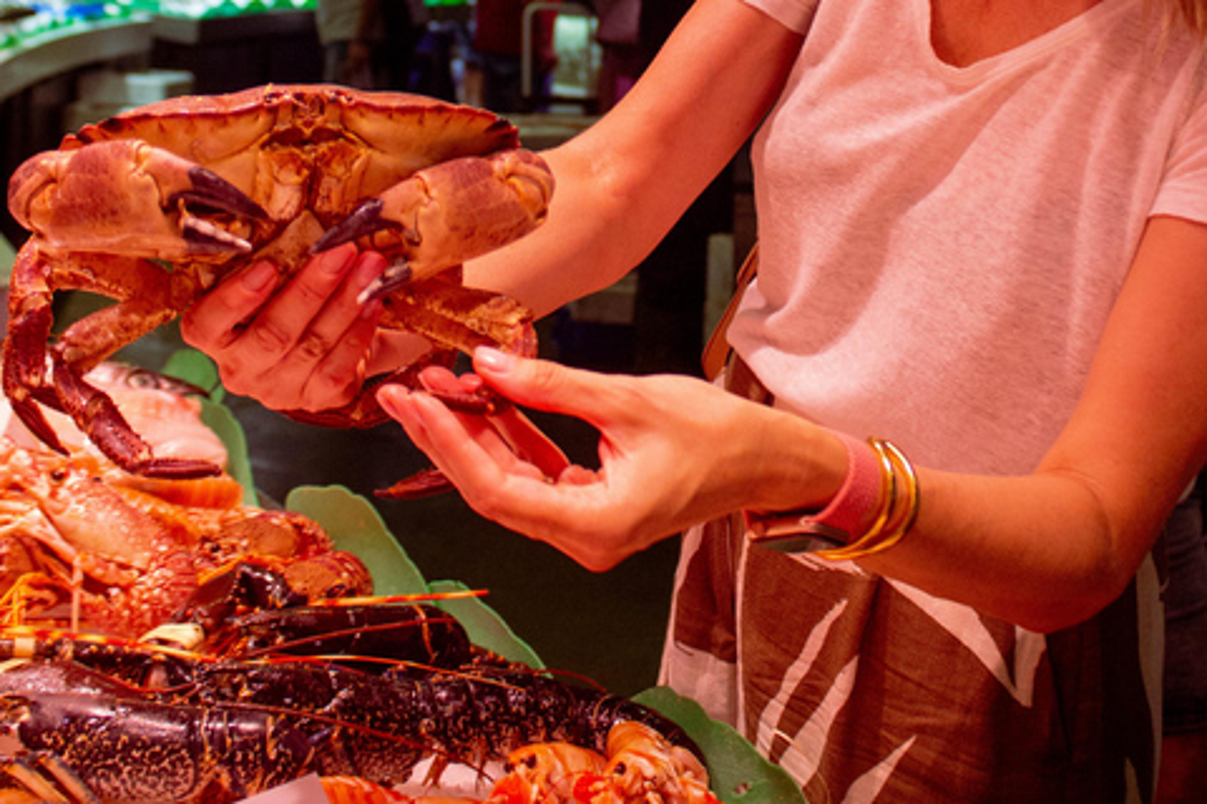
As the crow flies, the gold bracelet near column 881, row 523 to pixel column 66, row 358 is 37.7 centimeters.
The Euclidean distance from pixel column 878, row 546 to pixel column 976, row 561 measures 4.6 centimeters.
From the viewpoint of this photo, the gold bracelet near column 881, row 523 is 61.9 centimeters away.
The estimated depth of pixel column 66, row 358 from the camera is 71.5 centimeters.
Measured from the camera, pixel column 878, row 546 is 62.6 centimeters away.
The distance from the camera to pixel column 976, row 561 is 64.0 centimeters.
Pixel column 941, row 267 sits 73.3 centimeters from the camera.
